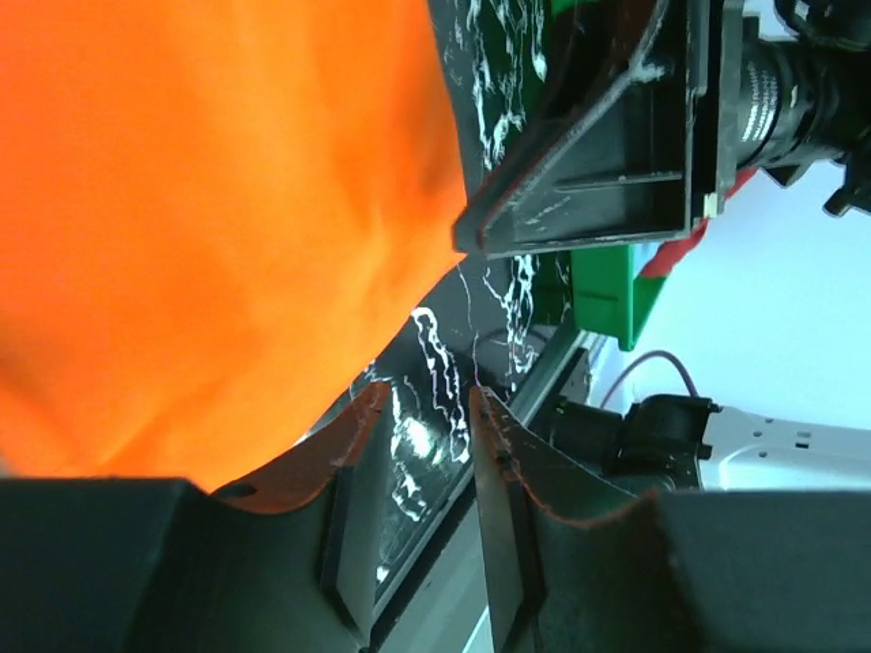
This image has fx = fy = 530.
### Fingertips: closer than 12 centimetres to the orange cloth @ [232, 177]?
A. Yes B. No
A

